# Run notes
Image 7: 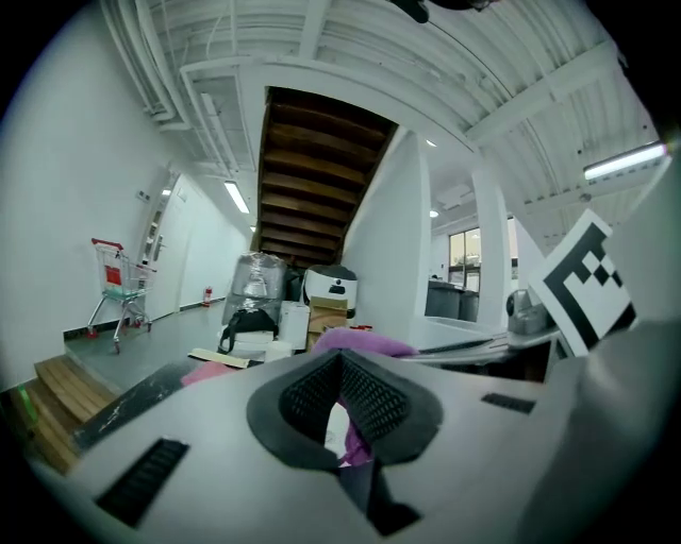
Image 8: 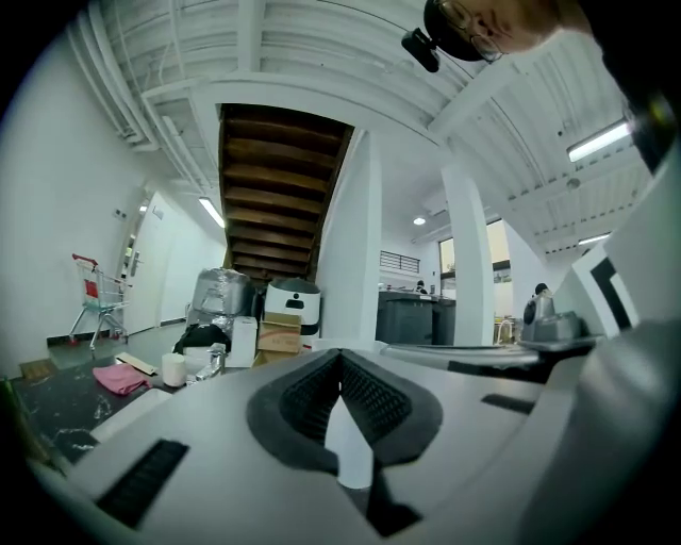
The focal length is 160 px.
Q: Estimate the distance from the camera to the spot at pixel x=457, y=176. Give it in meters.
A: 1.18 m
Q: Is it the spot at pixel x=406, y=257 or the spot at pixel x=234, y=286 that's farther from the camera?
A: the spot at pixel x=406, y=257
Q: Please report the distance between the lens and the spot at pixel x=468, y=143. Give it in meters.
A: 1.17 m
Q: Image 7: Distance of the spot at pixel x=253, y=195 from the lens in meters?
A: 2.96 m
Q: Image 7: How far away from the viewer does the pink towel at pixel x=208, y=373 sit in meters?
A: 0.33 m
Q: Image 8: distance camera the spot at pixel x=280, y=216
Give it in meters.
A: 1.92 m
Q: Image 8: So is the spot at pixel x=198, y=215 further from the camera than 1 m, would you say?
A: yes
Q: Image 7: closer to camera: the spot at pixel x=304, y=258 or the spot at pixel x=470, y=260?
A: the spot at pixel x=304, y=258
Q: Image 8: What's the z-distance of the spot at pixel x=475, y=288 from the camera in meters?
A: 0.97 m
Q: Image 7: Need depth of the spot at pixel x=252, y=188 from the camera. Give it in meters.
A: 2.68 m
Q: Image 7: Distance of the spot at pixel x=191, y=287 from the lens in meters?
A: 2.39 m
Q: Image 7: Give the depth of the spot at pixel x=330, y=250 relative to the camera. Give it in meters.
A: 2.60 m
